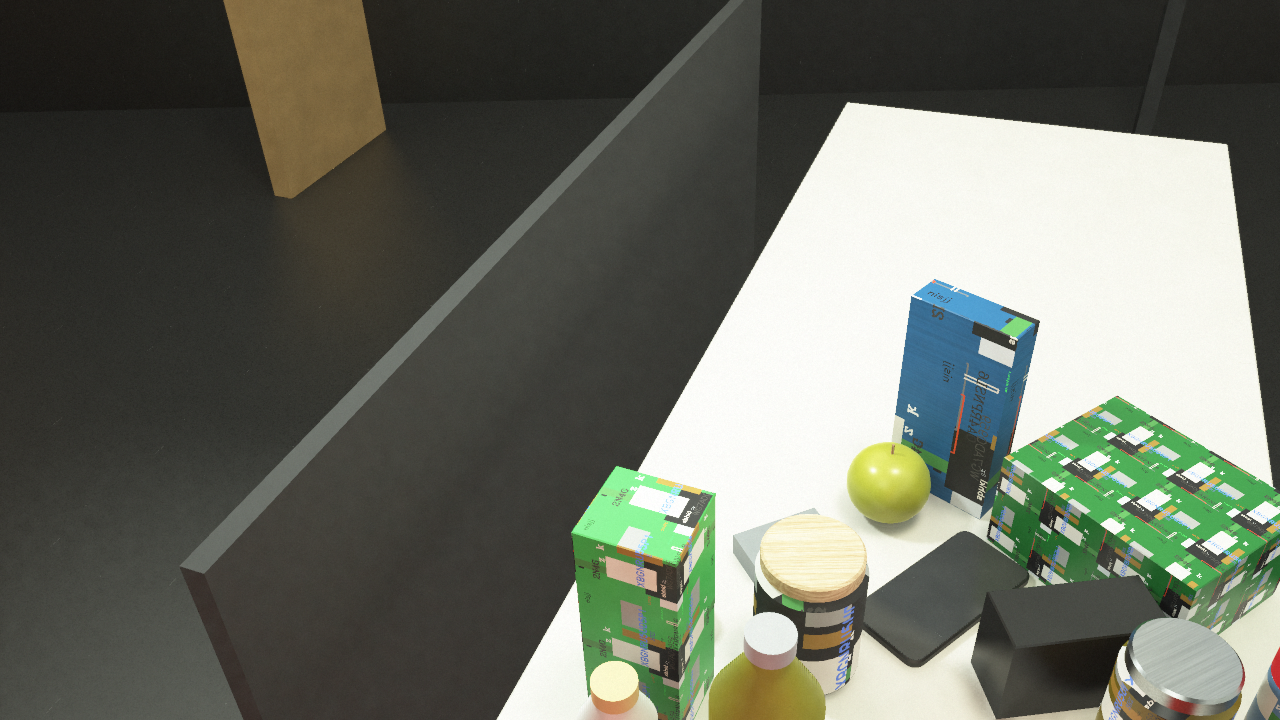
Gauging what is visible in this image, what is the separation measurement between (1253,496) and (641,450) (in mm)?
843

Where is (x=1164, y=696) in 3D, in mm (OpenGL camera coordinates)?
(322, -207, -651)

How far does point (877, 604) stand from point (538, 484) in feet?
1.467

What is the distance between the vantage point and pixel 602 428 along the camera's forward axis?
1.341 m

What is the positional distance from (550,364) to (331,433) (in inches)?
15.13

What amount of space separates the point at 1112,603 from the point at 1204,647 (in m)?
0.084

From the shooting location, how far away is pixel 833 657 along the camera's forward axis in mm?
765

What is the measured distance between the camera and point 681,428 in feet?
3.461

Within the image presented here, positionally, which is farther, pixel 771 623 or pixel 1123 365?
pixel 1123 365

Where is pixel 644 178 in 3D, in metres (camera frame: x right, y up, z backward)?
(0.006, 0.225, -1.315)

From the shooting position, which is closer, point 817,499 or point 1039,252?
point 817,499

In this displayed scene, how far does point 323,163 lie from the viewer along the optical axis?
11.145ft

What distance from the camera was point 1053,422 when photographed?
3.419 ft

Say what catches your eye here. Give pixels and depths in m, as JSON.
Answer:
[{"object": "jar", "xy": [1174, 675], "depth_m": 0.657}]

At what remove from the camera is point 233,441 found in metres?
2.343

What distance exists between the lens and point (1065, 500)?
32.34 inches

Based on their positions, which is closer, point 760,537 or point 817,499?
point 760,537

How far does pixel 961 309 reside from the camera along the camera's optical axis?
0.859 meters
